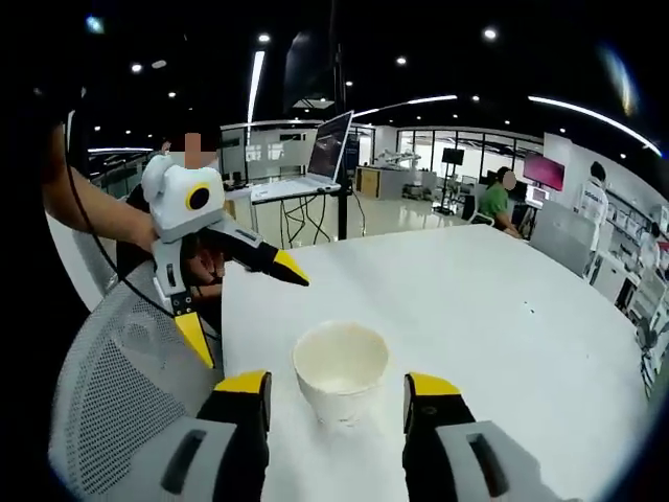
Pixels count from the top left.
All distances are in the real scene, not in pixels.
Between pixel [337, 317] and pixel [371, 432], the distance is 202mm.
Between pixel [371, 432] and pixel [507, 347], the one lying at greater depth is pixel [507, 347].
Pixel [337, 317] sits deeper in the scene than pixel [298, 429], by 171mm.
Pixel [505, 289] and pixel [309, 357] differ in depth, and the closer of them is pixel [309, 357].
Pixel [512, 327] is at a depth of 315mm.
